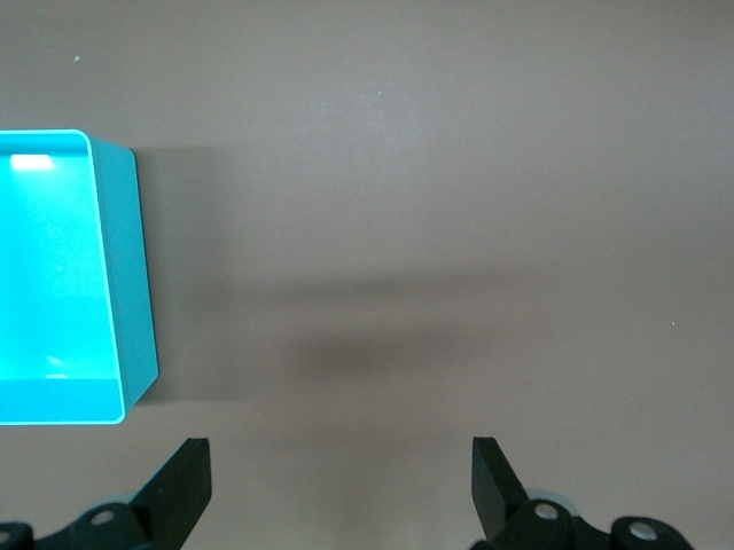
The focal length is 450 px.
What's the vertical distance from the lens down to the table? About 554 mm.
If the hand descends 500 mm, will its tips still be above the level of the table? No.
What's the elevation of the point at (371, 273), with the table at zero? About 0 mm.
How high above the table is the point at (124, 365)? About 90 mm.
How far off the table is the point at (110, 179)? About 70 mm.
